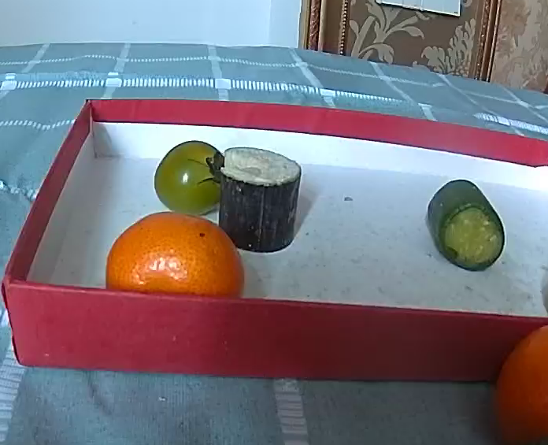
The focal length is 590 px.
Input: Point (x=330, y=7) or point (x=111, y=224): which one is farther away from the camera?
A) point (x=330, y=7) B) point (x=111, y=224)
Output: A)
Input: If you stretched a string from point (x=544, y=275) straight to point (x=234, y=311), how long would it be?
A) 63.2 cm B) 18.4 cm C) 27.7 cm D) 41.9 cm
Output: B)
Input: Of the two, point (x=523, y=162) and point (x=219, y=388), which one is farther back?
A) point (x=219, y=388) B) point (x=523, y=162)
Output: B)
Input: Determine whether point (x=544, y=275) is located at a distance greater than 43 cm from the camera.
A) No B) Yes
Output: A)
